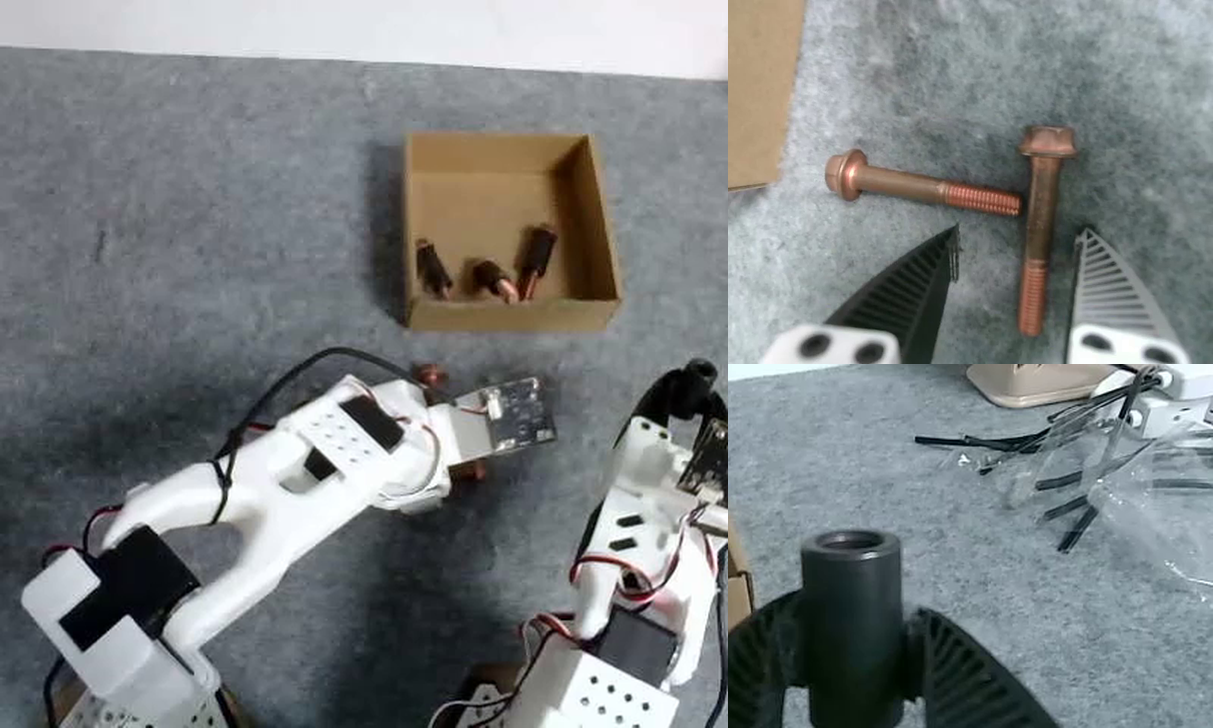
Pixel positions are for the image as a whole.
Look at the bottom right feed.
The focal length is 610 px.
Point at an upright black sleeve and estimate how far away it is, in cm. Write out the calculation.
Position in the image: (849, 624)
Endpoints: (800, 634), (906, 634)
Size in pixels = 906 − 800 = 106 px
Real size ≈ 2.1 cm
Depth = focal length × real size / size in pixels = 610 × 2.1 / 106 = 12.1 cm
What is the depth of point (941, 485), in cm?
38.6
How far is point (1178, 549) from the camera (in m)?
0.35
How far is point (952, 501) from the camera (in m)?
0.37
